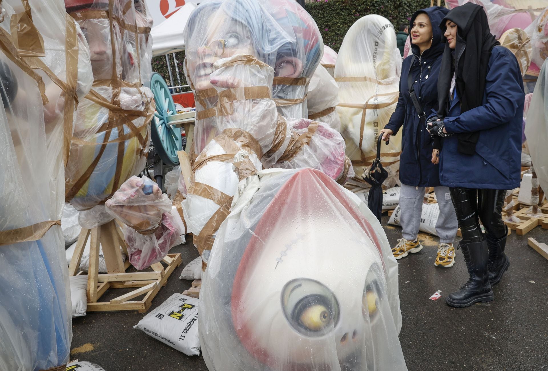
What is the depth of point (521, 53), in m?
3.029
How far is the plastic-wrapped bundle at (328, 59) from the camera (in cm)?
474.2
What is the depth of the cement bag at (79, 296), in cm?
270.9
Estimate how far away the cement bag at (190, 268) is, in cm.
298.2
